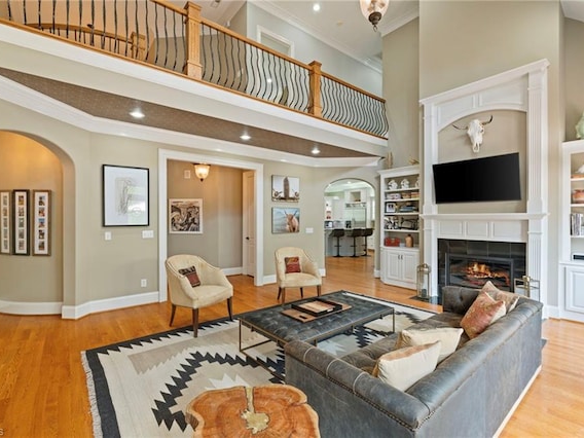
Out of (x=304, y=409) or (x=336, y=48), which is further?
(x=336, y=48)

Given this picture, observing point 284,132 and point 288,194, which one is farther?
point 288,194

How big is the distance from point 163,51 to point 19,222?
15.7ft

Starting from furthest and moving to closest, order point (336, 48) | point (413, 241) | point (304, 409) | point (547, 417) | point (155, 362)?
point (336, 48) > point (413, 241) > point (155, 362) > point (547, 417) > point (304, 409)

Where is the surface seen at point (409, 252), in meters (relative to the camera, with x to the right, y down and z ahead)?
(2.33, 0.66, 5.90)

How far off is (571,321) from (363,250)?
7.08 metres

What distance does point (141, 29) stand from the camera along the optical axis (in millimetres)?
6447

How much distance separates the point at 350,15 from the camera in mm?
6485

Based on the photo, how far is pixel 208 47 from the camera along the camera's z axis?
649 centimetres

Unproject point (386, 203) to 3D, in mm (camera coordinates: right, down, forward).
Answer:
(2072, -352, 6576)

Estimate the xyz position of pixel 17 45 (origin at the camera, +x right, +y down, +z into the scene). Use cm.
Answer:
(-253, -160, 273)

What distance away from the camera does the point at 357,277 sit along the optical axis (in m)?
6.99

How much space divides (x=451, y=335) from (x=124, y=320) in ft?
13.0

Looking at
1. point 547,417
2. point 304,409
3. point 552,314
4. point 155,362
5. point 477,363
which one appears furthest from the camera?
point 552,314

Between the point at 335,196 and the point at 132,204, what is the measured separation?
10.0m

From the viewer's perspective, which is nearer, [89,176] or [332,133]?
[89,176]

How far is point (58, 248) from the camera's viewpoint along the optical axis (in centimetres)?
423

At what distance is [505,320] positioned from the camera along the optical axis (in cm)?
215

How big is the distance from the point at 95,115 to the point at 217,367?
372 cm

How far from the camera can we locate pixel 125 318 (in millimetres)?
4091

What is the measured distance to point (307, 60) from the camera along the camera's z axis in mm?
7129

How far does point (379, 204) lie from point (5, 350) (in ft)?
21.3

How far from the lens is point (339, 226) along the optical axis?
1222cm
